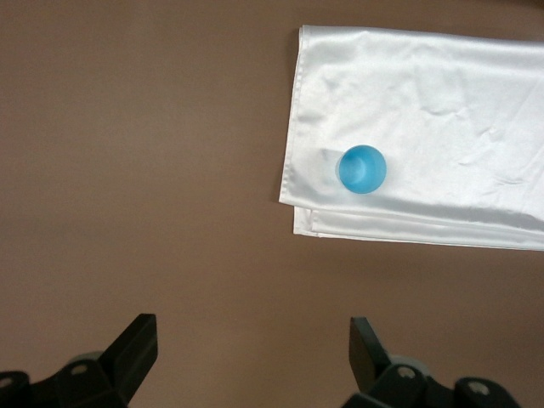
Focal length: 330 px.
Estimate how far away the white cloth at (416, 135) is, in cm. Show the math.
Physical size ≈ 35.9 cm
Edge pixels: (410, 242), (423, 34)
Apparent size = √((423 − 410)² + (242 − 34)²) = 208 px
Depth = focal length × physical size / apparent size = 330 × 35.9 / 208 = 57.0 cm
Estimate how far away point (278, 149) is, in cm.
58.5
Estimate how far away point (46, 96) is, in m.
0.579
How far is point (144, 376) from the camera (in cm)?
13.4
